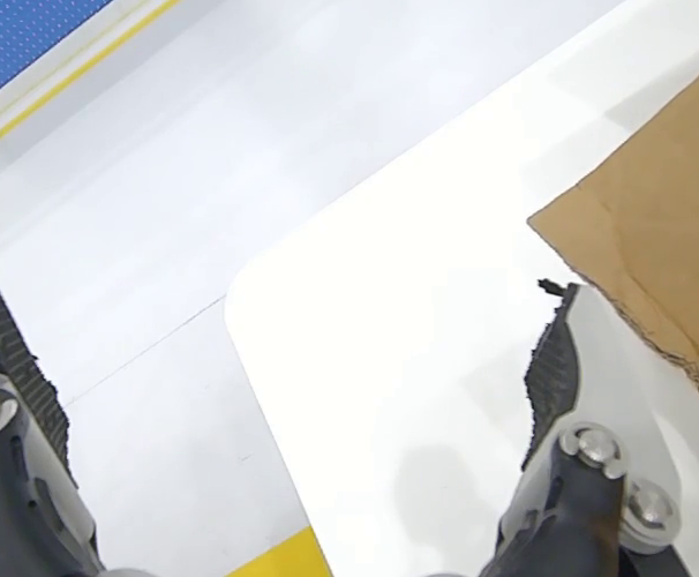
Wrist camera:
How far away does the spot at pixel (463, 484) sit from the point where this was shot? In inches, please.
Roughly 12.3 inches
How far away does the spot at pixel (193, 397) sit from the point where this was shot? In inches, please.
Roughly 51.7 inches
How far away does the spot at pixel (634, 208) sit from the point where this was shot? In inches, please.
Roughly 8.7 inches
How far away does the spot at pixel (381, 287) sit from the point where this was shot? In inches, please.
Roughly 15.6 inches
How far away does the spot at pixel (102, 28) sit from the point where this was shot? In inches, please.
Roughly 95.2 inches
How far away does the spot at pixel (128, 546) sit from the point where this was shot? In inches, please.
Roughly 46.9 inches
